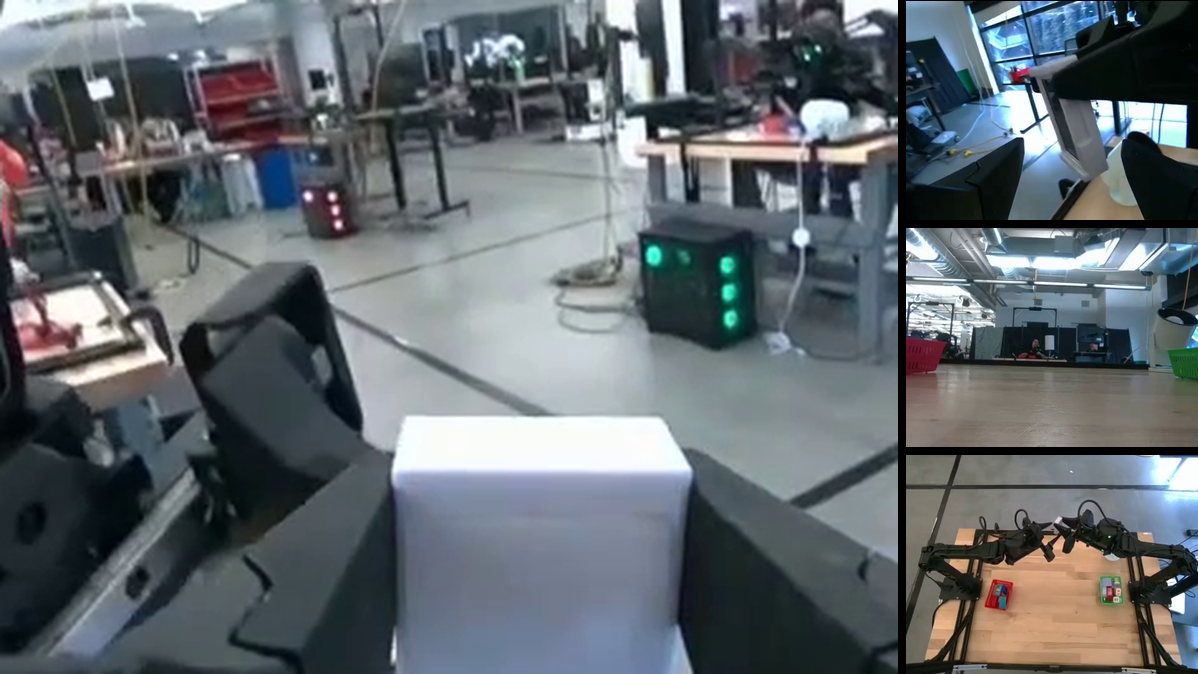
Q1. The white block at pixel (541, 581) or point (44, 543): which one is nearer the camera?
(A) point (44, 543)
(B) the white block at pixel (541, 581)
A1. (B) the white block at pixel (541, 581)

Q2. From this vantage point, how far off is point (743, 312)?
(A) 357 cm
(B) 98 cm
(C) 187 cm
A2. (A) 357 cm

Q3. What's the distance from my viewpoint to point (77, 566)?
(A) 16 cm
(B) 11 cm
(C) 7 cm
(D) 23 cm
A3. (A) 16 cm

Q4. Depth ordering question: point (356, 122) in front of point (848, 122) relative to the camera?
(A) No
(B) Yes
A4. (A) No

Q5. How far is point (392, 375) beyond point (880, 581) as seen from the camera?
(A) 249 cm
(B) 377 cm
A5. (B) 377 cm

